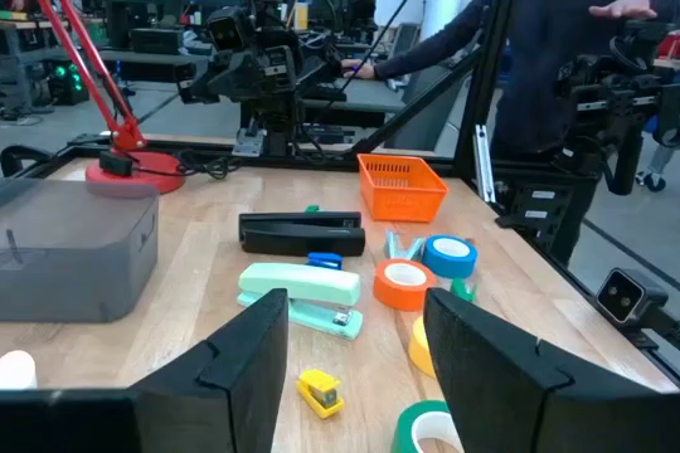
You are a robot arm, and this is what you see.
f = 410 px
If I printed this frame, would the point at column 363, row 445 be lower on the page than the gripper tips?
Yes.

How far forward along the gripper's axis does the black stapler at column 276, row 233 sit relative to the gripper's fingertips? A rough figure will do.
About 35 centimetres.

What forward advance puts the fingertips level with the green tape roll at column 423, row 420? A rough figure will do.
About 12 centimetres.

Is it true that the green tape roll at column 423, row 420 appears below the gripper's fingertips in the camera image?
Yes.

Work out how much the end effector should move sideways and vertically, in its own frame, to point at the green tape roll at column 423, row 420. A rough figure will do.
Right 6 centimetres, down 16 centimetres.

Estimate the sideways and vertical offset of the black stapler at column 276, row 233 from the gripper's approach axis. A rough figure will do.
Left 6 centimetres, down 11 centimetres.

